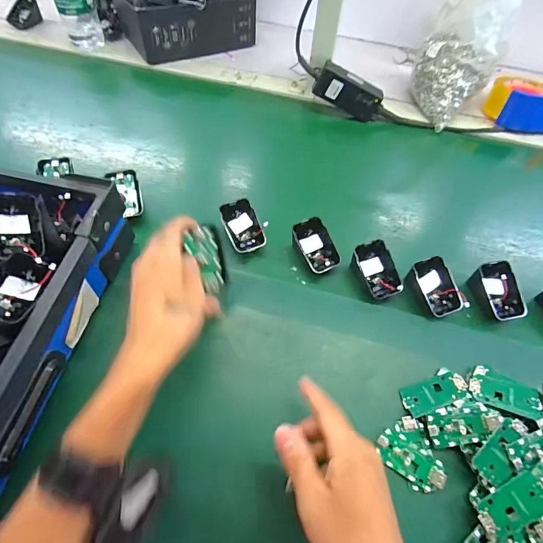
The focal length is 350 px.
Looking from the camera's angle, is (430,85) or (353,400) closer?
(353,400)

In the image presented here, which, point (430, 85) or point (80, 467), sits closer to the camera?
point (80, 467)

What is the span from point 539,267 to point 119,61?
2.686 feet

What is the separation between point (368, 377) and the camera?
0.374m

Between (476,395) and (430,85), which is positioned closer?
(476,395)

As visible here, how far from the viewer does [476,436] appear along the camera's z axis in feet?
1.098

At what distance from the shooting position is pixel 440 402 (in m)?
0.356

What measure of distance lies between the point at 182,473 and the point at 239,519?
0.217ft

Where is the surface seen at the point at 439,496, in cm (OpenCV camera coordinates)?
(15.4, 20.6, 32.0)

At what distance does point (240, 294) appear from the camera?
0.415m

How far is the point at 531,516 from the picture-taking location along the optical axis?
30.4 cm

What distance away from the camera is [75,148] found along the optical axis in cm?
54.8

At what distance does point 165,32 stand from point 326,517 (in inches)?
30.53

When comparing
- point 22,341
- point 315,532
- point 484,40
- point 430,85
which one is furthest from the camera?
point 430,85

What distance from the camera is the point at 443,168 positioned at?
723 mm

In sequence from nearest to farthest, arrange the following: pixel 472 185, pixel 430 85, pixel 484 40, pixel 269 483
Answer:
pixel 269 483
pixel 484 40
pixel 430 85
pixel 472 185

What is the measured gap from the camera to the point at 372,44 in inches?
32.15

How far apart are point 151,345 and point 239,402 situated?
125 mm

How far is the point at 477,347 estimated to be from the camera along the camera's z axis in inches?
16.47

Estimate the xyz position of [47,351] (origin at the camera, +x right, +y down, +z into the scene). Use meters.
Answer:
(-0.206, 0.073, 0.321)

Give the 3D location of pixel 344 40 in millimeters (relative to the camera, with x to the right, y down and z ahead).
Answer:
(180, -567, 856)

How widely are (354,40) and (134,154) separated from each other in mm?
636

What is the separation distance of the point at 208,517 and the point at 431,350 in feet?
0.950
